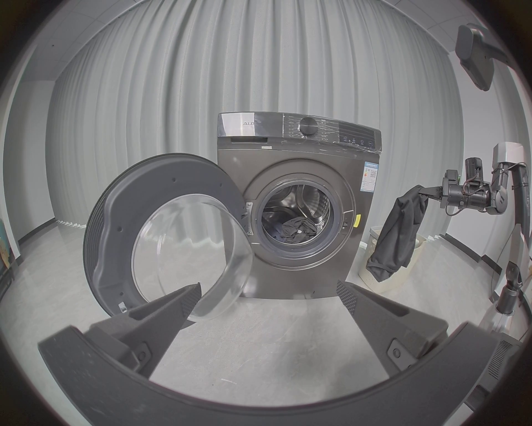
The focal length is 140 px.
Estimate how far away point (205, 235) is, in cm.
34.9
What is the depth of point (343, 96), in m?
0.787
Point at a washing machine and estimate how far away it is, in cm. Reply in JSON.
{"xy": [294, 179], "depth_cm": 48.2}
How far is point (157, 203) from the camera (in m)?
0.221
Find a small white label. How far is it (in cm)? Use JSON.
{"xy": [370, 167], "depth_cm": 44.8}
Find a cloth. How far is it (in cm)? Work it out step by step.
Pixel: (291, 234)
Opposite edges: (281, 233), (315, 226)
Apparent span = √((315 − 281)² + (233 − 226)²) = 35 px
Actual span ≈ 18.4 cm
Distance from the camera = focal length × actual span ÷ apparent span = 140 × 18.4 ÷ 35 = 73.6 cm
